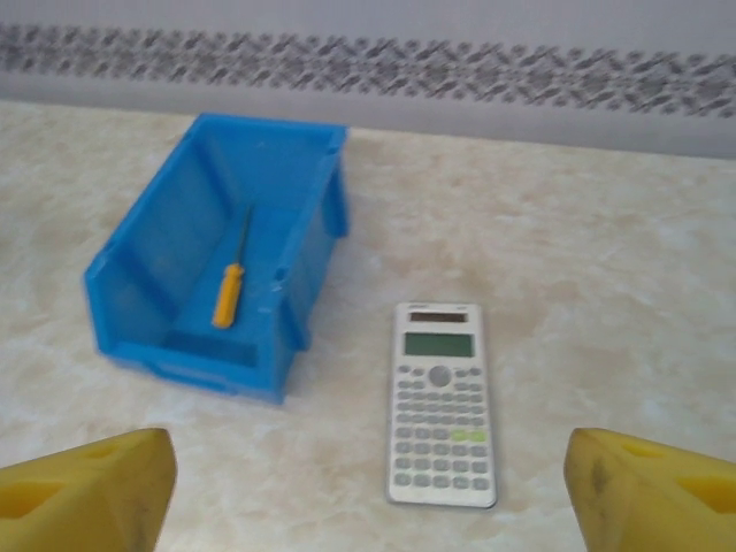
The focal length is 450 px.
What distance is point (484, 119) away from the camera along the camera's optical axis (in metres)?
0.567

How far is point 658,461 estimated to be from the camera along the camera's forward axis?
0.075 meters

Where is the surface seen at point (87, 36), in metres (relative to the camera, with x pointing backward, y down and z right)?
(-0.595, -0.326, -0.373)

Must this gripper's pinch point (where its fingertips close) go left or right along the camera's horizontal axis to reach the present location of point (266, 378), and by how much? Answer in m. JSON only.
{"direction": "left", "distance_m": 0.075}

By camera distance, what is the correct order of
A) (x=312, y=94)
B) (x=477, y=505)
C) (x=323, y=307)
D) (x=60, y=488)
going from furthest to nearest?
(x=312, y=94) > (x=323, y=307) > (x=477, y=505) > (x=60, y=488)

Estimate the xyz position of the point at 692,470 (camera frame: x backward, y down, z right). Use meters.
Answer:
(-0.072, 0.030, 0.052)

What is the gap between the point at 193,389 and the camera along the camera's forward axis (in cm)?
39.6

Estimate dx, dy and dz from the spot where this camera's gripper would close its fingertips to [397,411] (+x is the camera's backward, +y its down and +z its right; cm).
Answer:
(-26.5, 6.8, 2.2)

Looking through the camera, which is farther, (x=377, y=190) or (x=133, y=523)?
(x=377, y=190)

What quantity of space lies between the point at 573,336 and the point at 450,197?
0.202 m

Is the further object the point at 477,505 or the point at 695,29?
the point at 695,29

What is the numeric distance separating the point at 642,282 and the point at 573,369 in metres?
0.123

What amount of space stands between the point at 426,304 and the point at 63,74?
63.4 centimetres

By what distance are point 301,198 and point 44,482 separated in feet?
1.427

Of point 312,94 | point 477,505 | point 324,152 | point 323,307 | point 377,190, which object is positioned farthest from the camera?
point 312,94

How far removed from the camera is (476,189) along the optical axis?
0.515 m

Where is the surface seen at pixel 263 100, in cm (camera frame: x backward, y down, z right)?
(-61.4, -24.6, -14.2)

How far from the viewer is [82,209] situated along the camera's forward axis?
0.539 metres

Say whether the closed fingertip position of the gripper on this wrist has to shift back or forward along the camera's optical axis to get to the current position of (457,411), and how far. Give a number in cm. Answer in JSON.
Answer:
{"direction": "forward", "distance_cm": 26.2}

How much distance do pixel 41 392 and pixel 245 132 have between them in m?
0.302

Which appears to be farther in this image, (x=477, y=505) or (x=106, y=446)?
(x=477, y=505)

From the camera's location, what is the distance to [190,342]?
0.419 meters

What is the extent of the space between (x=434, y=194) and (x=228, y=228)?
0.233m

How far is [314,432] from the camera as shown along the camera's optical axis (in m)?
0.367

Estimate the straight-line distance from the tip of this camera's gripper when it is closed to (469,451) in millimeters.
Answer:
272

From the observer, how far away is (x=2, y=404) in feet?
1.309

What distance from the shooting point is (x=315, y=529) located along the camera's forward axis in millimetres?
326
